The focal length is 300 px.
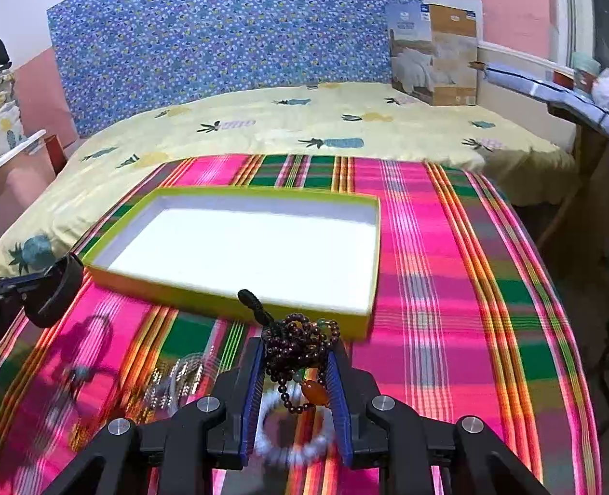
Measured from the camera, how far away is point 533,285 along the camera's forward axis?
0.763 feet

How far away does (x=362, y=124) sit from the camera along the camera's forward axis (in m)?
0.87

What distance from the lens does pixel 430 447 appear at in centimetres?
6.0

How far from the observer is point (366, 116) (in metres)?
0.94

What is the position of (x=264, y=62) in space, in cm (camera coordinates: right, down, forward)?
(-18.6, -91.9, 125.9)

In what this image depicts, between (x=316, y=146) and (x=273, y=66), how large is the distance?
893mm

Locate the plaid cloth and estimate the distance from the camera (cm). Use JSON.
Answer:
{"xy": [439, 287], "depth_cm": 24.1}

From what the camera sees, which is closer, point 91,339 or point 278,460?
point 278,460

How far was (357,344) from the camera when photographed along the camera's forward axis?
20.2 cm

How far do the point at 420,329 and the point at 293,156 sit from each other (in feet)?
1.15

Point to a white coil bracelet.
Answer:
(294, 451)

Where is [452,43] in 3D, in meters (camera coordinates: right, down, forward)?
(0.679, -0.946, 0.996)

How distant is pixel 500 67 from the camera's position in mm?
436

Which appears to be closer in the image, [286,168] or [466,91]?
[286,168]

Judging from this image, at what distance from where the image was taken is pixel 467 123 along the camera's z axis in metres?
0.98

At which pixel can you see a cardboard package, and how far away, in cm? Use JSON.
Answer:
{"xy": [434, 53], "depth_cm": 102.4}

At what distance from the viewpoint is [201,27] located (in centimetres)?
106.2

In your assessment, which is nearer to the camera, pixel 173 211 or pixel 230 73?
pixel 173 211

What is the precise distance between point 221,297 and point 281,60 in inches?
56.90

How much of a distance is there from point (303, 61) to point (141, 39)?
2.678 feet
